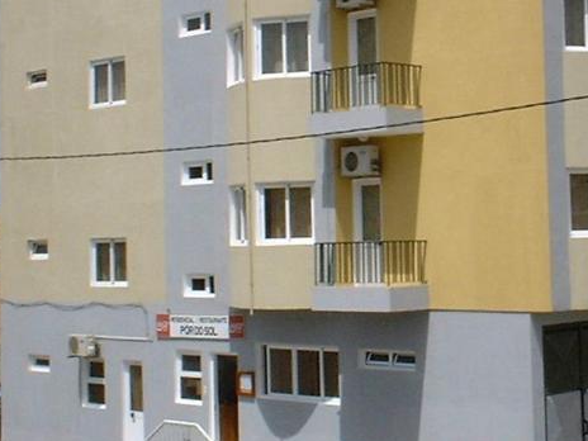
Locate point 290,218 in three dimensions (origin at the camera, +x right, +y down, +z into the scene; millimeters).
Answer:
(-47, -34, 21656)

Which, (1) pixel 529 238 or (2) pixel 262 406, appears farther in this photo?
(2) pixel 262 406

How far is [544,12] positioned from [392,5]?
288cm

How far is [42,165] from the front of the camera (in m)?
28.0

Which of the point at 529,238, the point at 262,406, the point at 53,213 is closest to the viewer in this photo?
the point at 529,238

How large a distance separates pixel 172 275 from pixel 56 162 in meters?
4.42

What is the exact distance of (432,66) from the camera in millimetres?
19909

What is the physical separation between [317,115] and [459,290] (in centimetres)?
351

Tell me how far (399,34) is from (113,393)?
968 cm

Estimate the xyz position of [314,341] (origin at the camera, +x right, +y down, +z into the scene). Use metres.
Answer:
(0.35, 1.95, 21.81)

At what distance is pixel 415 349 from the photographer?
66.0ft

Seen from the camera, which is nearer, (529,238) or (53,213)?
(529,238)

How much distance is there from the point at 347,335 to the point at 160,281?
5088mm

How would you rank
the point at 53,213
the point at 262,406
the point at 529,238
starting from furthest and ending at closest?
the point at 53,213 → the point at 262,406 → the point at 529,238

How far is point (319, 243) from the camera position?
2088 centimetres

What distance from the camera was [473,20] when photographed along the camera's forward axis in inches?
760

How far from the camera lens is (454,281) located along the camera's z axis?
1958 centimetres

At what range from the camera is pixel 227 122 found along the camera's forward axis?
2326 cm

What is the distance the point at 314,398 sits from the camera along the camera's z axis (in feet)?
71.8

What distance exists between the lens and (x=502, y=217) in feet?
62.1

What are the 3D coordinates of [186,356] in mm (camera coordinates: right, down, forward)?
(-1905, 2436, 24586)

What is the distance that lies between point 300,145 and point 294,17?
2044 millimetres

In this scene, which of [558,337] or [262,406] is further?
[262,406]
